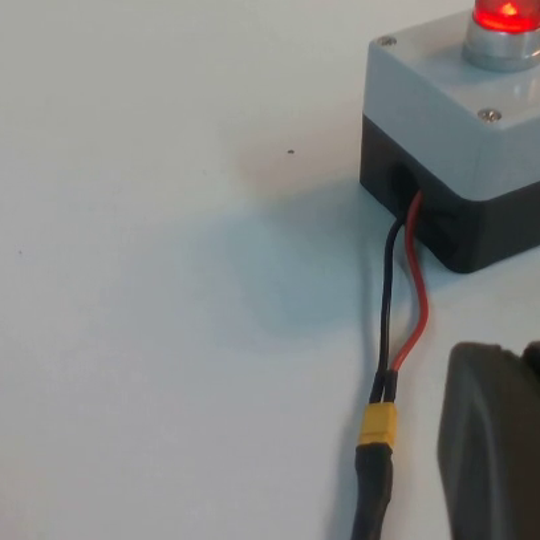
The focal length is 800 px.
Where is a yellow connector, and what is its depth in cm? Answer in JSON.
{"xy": [378, 422], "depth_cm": 24.7}
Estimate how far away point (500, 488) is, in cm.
7.9
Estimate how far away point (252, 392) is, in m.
0.266
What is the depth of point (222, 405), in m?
0.264
